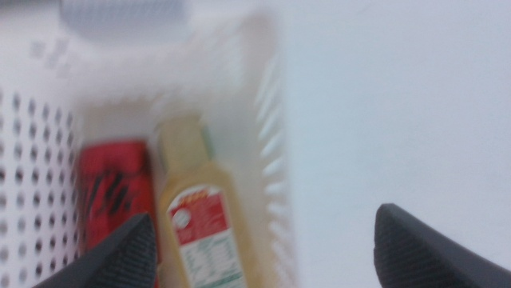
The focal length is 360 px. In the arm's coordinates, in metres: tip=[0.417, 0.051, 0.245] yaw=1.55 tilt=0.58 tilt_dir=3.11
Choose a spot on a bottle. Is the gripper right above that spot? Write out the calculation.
Bottle: pixel (200, 209)
Spot straight below the gripper: (264, 222)
Gap right in the picture ≈ -0.047 m
Gap up in the picture ≈ 0.013 m
Picture right, in the arm's axes = (cos(yaw), sin(yaw)) = (cos(1.55), sin(1.55)) = (0.021, 1.000)
Picture up, in the arm's axes = (-sin(yaw), cos(yaw)) = (-1.000, 0.021)
Move = gap right × picture right + gap up × picture up = -0.047 × (0.021, 1.000) + 0.013 × (-1.000, 0.021) = (-0.014, -0.047) m
New position = tip + move = (0.417, 0.051) + (-0.014, -0.047) = (0.403, 0.004) m
Distance to move = √((-0.014)² + (-0.047)²) = 0.049 m
Lined up (within 0.02 m)? 0.049 ≥ 0.02, so no
